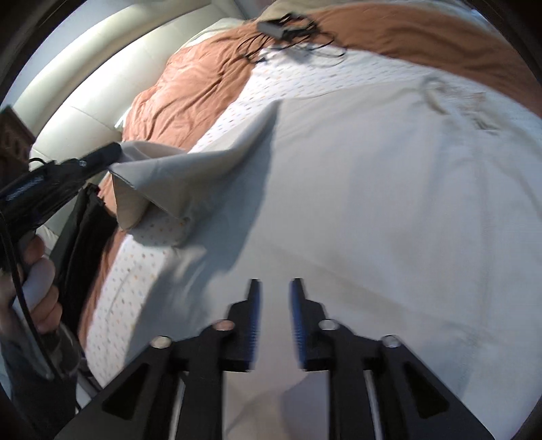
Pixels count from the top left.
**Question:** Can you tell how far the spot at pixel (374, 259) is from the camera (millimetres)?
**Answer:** 173 millimetres

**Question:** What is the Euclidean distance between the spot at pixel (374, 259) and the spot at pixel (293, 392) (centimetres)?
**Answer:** 14.0 centimetres

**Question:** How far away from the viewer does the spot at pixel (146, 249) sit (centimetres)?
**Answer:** 29.5 centimetres

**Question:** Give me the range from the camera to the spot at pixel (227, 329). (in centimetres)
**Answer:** 7.5 centimetres

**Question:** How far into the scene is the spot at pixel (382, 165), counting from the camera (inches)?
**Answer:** 8.3 inches

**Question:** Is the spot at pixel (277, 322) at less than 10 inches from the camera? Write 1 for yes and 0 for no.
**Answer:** 1

